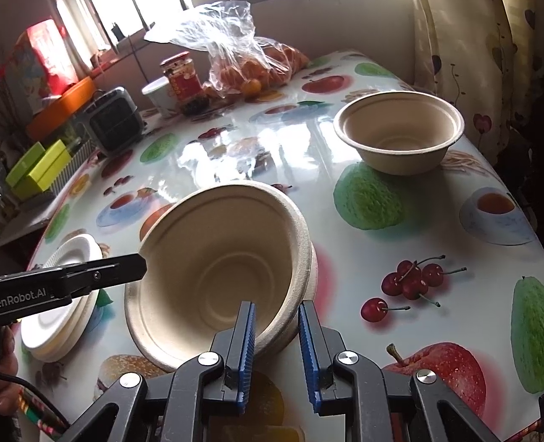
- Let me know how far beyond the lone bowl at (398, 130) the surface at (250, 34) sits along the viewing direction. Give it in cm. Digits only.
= 19.8
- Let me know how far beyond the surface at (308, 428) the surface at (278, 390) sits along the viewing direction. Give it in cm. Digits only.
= 2.2
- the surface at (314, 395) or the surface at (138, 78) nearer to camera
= surface at (314, 395)
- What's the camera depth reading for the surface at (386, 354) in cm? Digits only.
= 13.8
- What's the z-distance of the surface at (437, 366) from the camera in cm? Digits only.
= 11.9
